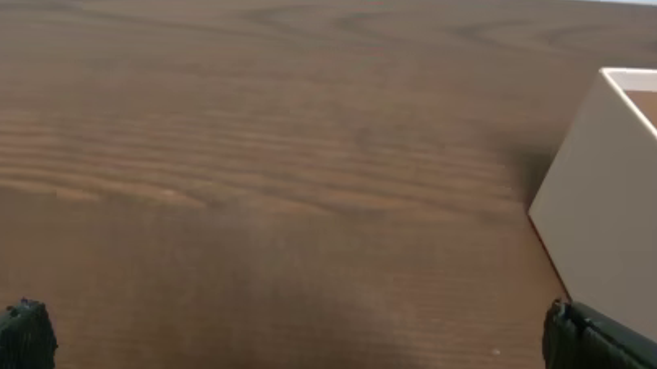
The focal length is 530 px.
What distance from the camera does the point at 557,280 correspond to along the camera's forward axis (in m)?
0.29

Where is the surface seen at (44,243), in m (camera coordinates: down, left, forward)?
(0.031, 0.150, 0.270)

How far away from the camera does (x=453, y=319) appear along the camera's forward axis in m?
0.27

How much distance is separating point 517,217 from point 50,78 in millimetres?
340

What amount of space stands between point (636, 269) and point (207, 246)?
200mm

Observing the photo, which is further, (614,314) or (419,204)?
(419,204)

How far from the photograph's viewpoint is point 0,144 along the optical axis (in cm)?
32.0

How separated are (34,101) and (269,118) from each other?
167mm

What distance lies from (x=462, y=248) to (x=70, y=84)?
0.972 ft

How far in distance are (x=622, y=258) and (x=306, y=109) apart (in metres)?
0.22

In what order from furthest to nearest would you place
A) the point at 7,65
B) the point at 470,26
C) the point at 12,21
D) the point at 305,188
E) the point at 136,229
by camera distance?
the point at 470,26, the point at 12,21, the point at 7,65, the point at 305,188, the point at 136,229

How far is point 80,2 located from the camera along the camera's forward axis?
46.9cm

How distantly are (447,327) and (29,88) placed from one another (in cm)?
32.5

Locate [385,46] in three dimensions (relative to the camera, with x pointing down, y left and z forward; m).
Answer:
(-0.123, -0.050, 0.463)

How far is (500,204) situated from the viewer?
332mm

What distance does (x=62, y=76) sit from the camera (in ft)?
1.25

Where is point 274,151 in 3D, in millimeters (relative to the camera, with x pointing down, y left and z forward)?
(-22, 36, 344)

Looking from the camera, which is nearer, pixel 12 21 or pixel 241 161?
pixel 241 161

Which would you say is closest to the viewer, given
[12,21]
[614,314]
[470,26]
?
[614,314]

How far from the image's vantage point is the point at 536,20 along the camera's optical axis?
1.746 ft

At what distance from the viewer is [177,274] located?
26.6 centimetres

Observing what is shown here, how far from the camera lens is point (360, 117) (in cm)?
38.1
